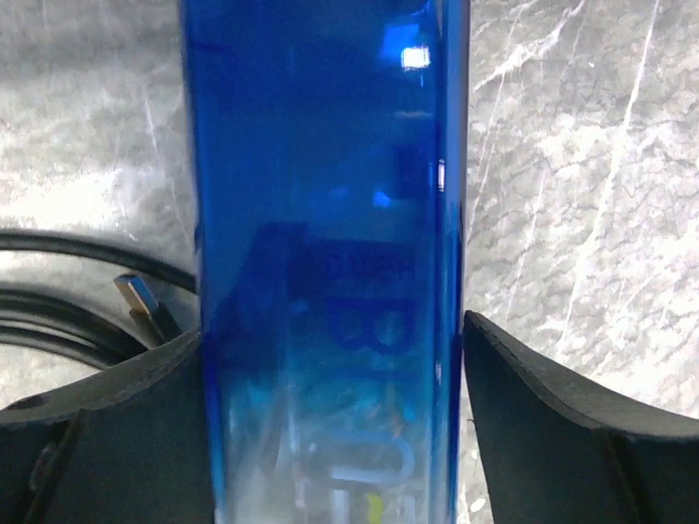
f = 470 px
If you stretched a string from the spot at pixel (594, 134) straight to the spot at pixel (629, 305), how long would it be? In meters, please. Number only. 0.097
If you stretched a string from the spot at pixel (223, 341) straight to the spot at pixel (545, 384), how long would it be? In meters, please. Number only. 0.075
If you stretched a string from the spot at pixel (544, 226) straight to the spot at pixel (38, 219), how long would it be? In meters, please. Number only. 0.205
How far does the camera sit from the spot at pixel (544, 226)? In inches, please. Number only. 8.8
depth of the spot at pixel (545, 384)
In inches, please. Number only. 3.4
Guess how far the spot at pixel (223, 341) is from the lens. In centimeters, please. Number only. 11.9
